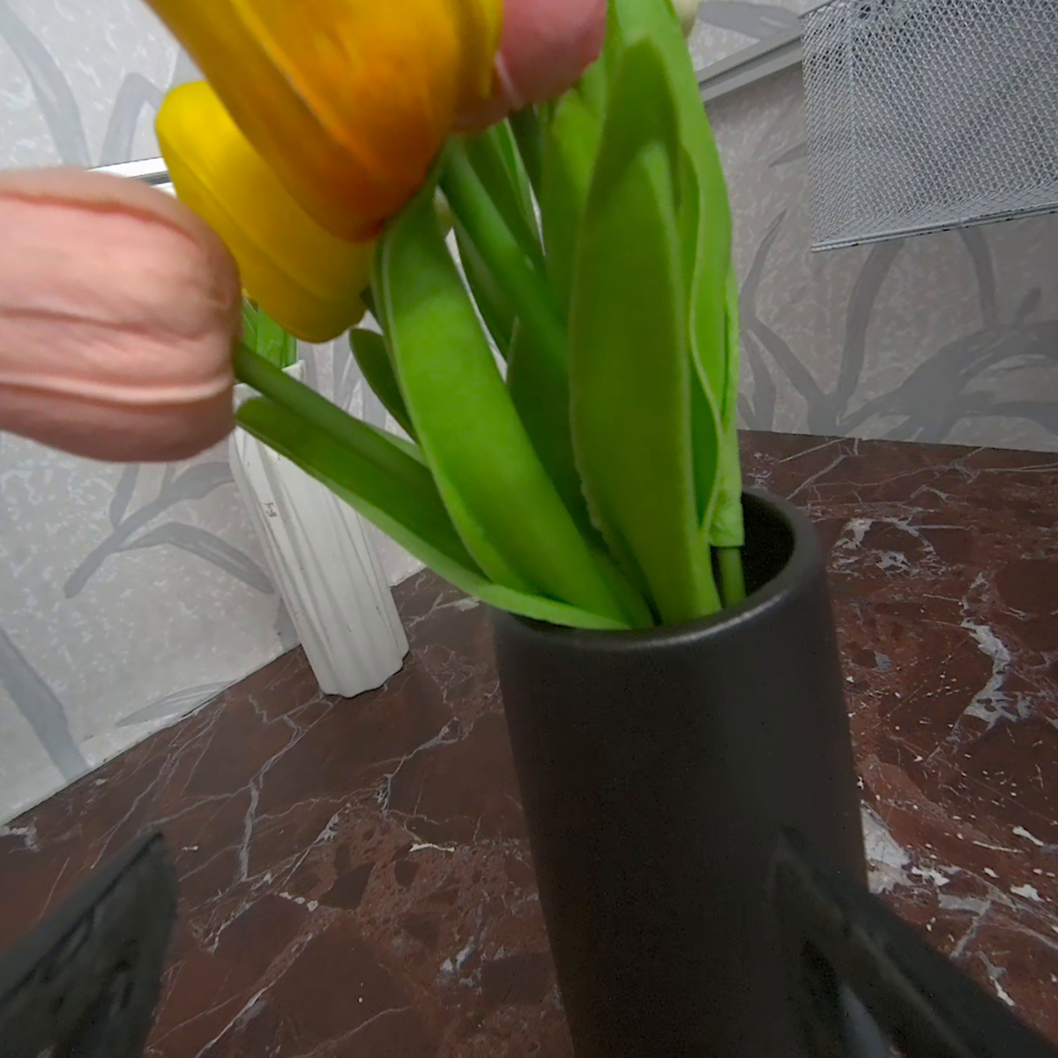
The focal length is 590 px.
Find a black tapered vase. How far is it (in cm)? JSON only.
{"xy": [677, 733], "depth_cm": 10.6}
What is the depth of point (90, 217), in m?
0.074
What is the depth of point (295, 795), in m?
0.404
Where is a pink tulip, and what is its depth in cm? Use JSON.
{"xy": [48, 310], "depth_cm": 7.2}
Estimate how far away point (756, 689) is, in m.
0.105
